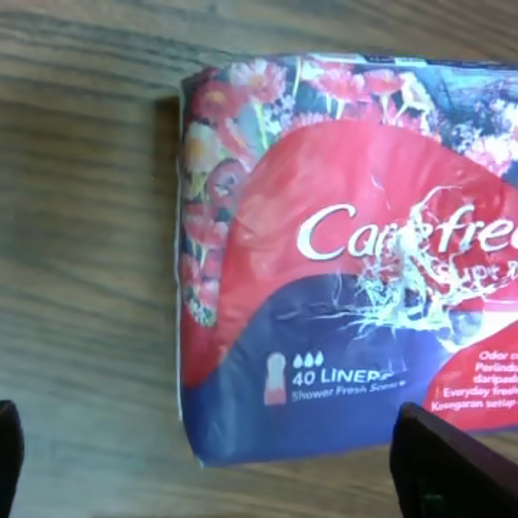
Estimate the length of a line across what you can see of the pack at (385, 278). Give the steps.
Physical size ≈ 10.2 cm
Edge pixels: (380, 443), (393, 60)
Size in the image = √((393 - 380)² + (443 - 60)²) = 383 px
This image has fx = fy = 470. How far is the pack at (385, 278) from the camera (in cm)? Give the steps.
Depth = focal length × physical size / size in the image = 470 × 10.2 / 383 = 12.5 cm
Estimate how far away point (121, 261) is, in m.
0.182
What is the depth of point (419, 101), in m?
0.115
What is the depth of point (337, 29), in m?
0.176
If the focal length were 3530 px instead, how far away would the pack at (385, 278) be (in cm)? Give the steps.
Depth = focal length × physical size / size in the image = 3530 × 10.2 / 383 = 94.0 cm
